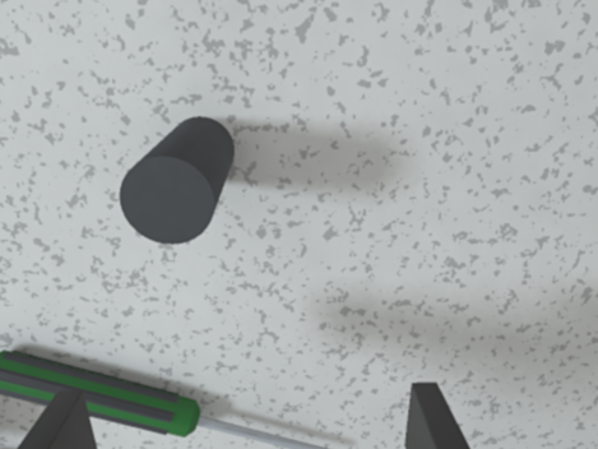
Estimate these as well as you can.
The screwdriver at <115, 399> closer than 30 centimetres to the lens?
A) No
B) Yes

B

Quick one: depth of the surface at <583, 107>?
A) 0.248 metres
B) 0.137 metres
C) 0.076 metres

B

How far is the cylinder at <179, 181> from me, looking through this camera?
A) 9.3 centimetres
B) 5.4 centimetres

A

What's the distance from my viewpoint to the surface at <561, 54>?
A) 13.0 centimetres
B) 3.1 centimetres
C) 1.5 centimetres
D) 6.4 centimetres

A

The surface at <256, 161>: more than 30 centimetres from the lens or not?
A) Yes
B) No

B

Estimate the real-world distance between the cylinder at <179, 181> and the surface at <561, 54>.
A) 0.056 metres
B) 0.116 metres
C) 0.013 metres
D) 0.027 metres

B

